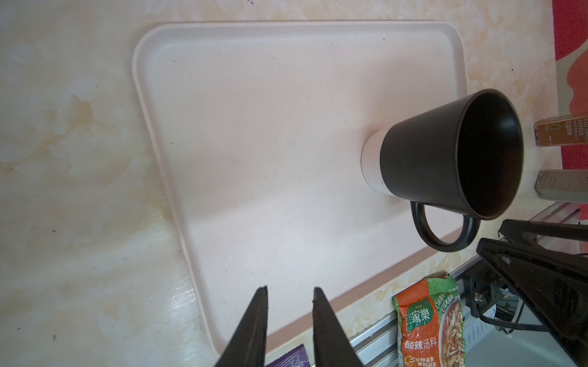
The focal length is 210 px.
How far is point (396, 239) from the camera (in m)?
0.255
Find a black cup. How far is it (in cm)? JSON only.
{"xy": [446, 159], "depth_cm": 13.4}
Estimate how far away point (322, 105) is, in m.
0.211
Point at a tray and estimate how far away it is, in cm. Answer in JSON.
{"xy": [266, 101], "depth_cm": 19.0}
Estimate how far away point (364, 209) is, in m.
0.234
